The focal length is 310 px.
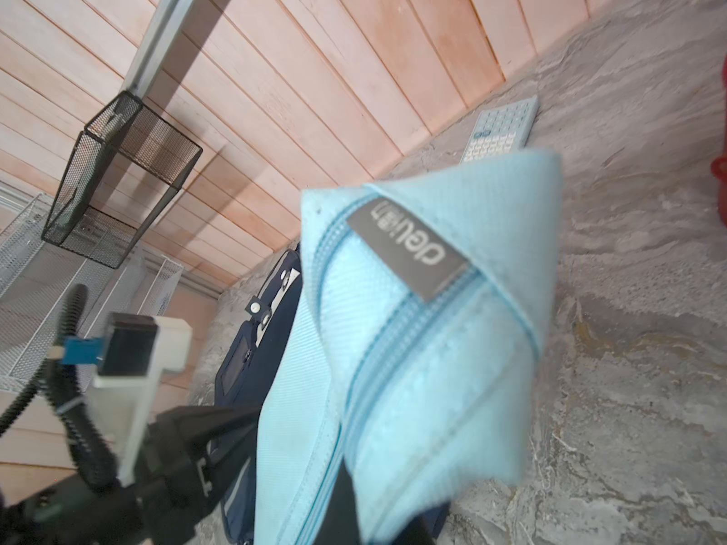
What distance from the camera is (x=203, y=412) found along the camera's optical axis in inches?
9.40

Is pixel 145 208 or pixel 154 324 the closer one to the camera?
pixel 154 324

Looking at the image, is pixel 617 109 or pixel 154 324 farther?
pixel 617 109

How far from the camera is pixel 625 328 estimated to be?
9.23 inches

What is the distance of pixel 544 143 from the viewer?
358mm

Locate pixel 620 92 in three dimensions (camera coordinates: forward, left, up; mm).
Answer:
(319, -275, 180)

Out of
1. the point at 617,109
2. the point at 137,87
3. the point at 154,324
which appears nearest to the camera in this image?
the point at 154,324

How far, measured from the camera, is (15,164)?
0.648 meters

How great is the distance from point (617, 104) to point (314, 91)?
42.6 cm

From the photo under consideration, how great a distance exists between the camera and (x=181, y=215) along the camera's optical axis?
754mm

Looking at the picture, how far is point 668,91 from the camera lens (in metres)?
0.286

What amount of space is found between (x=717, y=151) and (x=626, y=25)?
8.36 inches

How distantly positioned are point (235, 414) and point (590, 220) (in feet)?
1.158

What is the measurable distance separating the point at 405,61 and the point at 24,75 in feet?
2.094

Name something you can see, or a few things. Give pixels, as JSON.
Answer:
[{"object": "light blue pencil case", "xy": [424, 353]}]

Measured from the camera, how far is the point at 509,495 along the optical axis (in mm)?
241

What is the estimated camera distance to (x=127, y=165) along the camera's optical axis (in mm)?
645

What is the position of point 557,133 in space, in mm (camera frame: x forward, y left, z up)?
(353, -228, 154)
